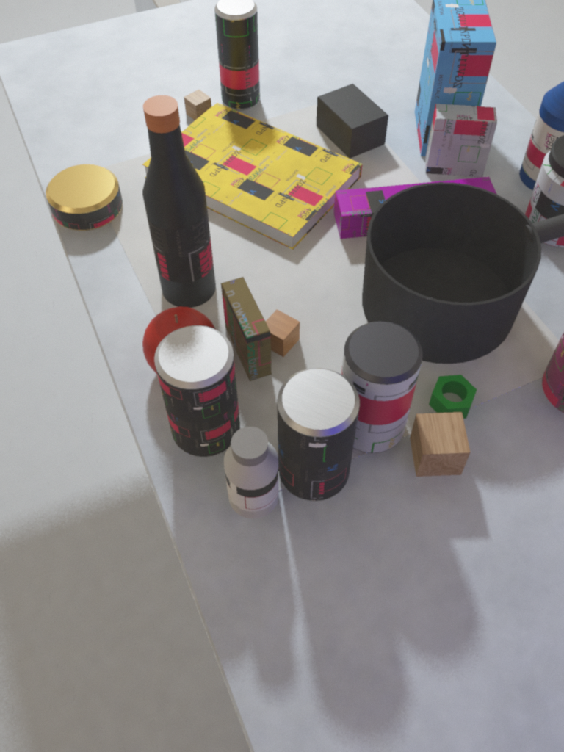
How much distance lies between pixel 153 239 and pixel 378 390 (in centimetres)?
28.7

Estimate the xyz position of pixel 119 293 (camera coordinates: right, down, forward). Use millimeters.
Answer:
(-180, -91, 824)

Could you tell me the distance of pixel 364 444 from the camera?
69.1cm

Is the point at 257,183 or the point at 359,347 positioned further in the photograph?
the point at 257,183

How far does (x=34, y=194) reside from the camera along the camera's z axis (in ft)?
6.409

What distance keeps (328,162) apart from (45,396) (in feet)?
3.033

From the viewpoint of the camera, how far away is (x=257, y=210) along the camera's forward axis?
2.850ft

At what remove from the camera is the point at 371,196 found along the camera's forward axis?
860mm

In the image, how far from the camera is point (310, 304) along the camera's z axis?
2.666 ft

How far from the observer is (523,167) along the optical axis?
3.016 ft

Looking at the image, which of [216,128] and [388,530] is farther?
[216,128]

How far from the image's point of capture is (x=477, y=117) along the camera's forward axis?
34.36 inches

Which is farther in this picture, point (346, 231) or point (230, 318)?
point (346, 231)

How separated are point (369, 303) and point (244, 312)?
5.56 inches

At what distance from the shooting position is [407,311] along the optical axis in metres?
0.719

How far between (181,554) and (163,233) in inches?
11.94

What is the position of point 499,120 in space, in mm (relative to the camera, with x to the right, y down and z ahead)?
(291, -342, 999)
